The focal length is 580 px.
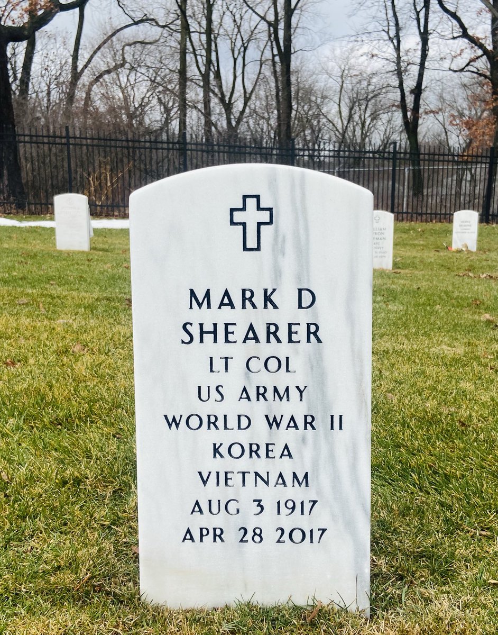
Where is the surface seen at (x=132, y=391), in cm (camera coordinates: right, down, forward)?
(-70, 44, 347)

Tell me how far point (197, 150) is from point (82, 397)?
15.5 metres

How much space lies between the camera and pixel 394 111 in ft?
115

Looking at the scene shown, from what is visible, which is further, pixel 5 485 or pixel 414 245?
pixel 414 245

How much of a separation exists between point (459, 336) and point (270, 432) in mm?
3861

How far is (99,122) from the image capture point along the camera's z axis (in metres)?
25.2

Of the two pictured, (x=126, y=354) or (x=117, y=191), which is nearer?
(x=126, y=354)

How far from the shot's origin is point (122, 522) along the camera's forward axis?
88.7 inches

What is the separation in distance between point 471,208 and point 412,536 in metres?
23.4

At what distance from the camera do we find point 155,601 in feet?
6.00

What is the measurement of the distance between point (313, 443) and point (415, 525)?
2.63 ft

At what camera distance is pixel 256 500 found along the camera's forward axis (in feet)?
5.83

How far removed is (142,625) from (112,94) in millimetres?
28258

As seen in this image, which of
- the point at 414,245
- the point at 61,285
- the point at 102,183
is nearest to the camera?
the point at 61,285

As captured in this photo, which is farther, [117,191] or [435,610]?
[117,191]

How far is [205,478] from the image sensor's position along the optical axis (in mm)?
1762

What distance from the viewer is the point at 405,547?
211cm

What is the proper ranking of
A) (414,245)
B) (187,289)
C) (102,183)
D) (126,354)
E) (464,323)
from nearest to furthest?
(187,289) < (126,354) < (464,323) < (414,245) < (102,183)

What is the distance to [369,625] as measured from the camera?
5.73 ft

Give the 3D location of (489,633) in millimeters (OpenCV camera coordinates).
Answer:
(705, 926, 1693)

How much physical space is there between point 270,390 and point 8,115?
736 inches

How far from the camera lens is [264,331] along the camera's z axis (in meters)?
1.69

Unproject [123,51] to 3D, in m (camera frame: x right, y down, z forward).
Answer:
(-6.17, -13.07, 28.36)
